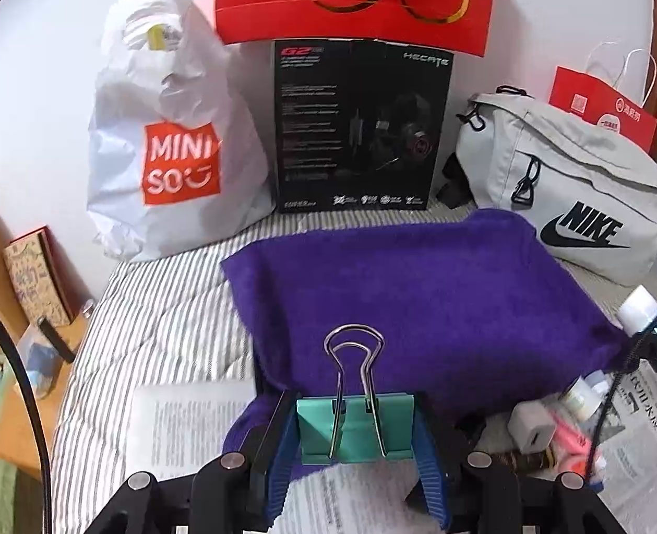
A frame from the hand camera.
In this picture, how far from the camera is pixel (630, 300)? [millimetres] A rough figure will do.
Answer:
Around 155 mm.
Estimate how far from the lens pixel (410, 224) is. [millimetres] A rough figure will do.
Answer:
Around 343 mm.
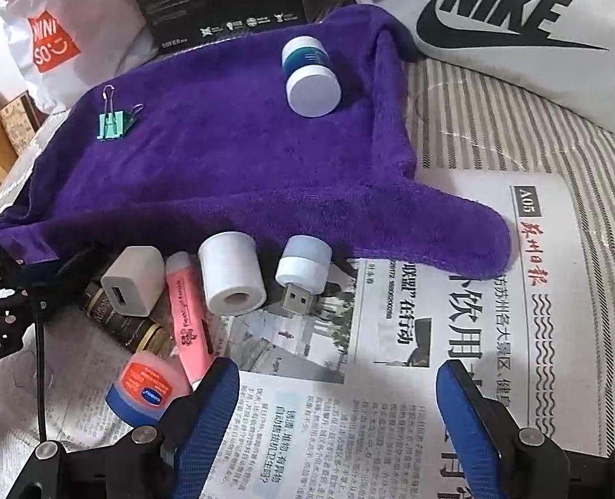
In this picture, how far from the camera is pixel (167, 149)? [millimetres] A rough figure will do.
Answer:
Around 265 mm.
Estimate how far from the lens pixel (299, 489) is. [millimetres] A rough figure will do.
Answer:
Around 121 mm.
